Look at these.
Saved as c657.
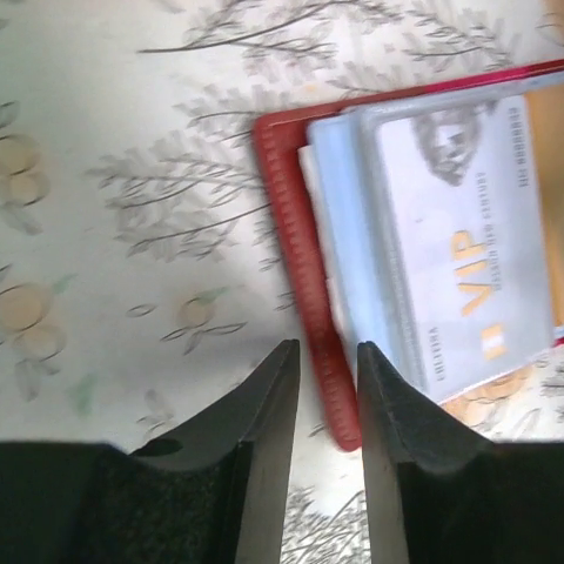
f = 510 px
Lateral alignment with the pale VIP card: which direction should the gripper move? right
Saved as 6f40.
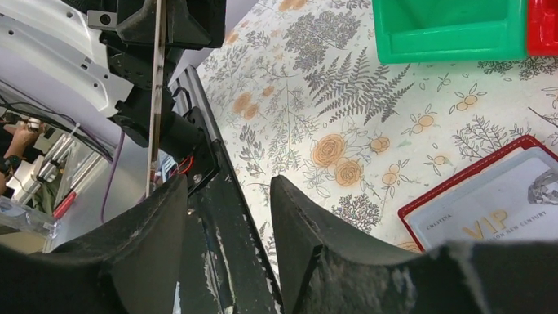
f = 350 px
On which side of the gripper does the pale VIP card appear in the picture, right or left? right
